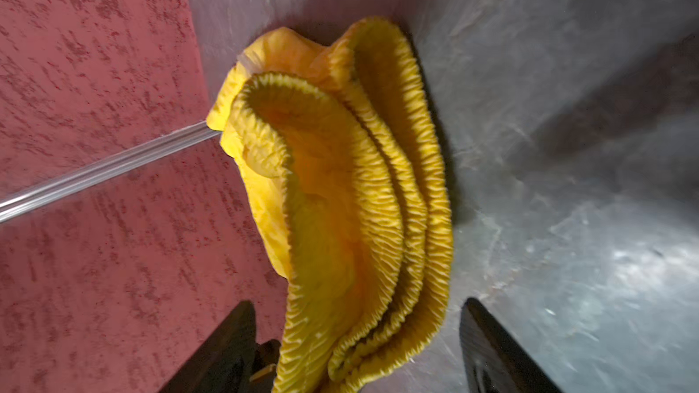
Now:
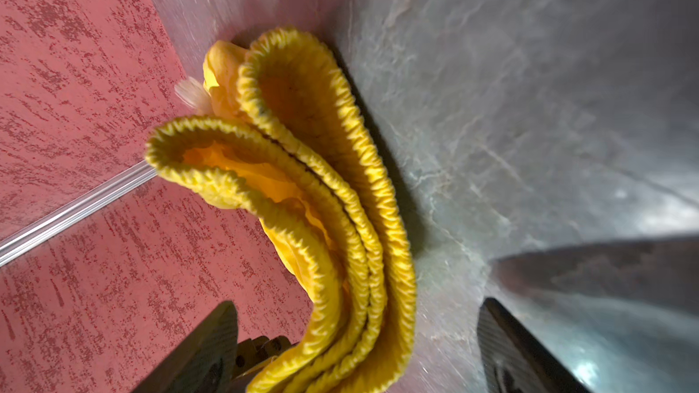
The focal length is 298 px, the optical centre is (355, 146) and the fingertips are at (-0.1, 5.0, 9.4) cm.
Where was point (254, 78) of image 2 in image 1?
[352, 50]
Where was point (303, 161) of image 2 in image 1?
[370, 128]
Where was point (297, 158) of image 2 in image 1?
[365, 125]
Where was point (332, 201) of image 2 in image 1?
[385, 169]
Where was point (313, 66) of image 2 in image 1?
[390, 54]
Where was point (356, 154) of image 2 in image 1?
[413, 133]
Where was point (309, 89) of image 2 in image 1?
[376, 76]
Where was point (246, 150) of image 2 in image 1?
[314, 115]
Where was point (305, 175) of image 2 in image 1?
[365, 141]
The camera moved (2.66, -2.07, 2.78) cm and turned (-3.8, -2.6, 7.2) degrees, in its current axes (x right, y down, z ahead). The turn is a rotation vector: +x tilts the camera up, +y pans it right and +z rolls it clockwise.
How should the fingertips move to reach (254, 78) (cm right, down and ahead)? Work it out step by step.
In image 1: (352, 50)
Lens distortion: small
Without the rotation = (352, 50) rotated by (3.8, 2.6, -7.2) degrees = (352, 28)
Shift in x = 352 - 254 = 98 px
Pixels from centre = 352 - 355 = -3 px
Depth = (focal length * move right - pixels from centre * move ahead) / shift = (298 * 2.66 - (-3) * 2.78) / 98 = (792.68 - (-8.34)) / 98 = 801.02 / 98 = 8.2 cm
Right of the camera: about -2.8 cm
Down from the camera: about -1.7 cm
From the fingertips = (right, down, depth) - fingertips = (-2.8, -1.7, 8.2) - (-0.1, 5.0, 9.4) = (-2.7, -6.7, -1.2) cm
Would closing now pinch that exact spot? no
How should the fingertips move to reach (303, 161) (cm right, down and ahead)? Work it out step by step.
In image 1: (370, 128)
Lens distortion: small
Without the rotation = (370, 128) rotated by (3.8, 2.6, -7.2) degrees = (380, 105)
Shift in x = 380 - 303 = 77 px
Pixels from centre = 380 - 355 = 25 px
Depth = (focal length * move right - pixels from centre * move ahead) / shift = (298 * 2.66 - 25 * 2.78) / 77 = (792.68 - 69.5) / 77 = 723.18 / 77 = 9.4 cm
Right of the camera = (x - centre x) * depth / focal length = (303 - 355) * 9.4 / 298 = -1.6 cm
Down from the camera = (y - centre y) * depth / focal length = (161 - 146) * 9.4 / 298 = 0.5 cm
From the fingertips = (right, down, depth) - fingertips = (-1.6, 0.5, 9.4) - (-0.1, 5.0, 9.4) = (-1.5, -4.5, 0.0) cm
Would closing now pinch that exact spot? no
